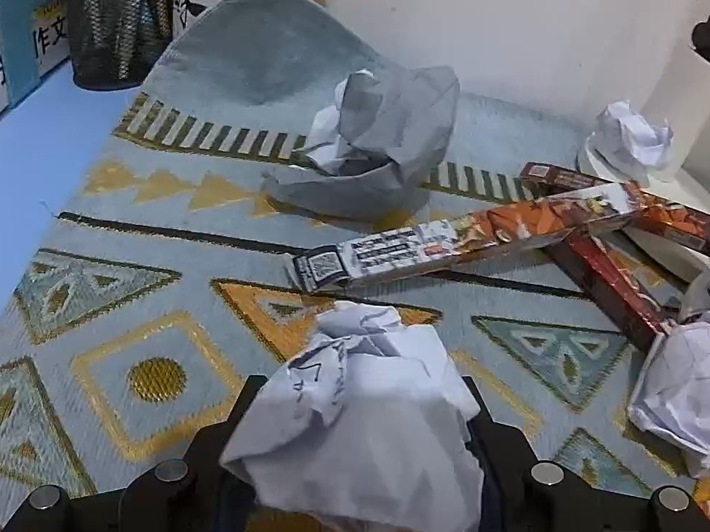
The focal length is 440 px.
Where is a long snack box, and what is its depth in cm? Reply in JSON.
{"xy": [535, 223], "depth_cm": 17.2}
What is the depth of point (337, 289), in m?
0.159
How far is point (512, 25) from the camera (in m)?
0.262
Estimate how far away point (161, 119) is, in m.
0.207
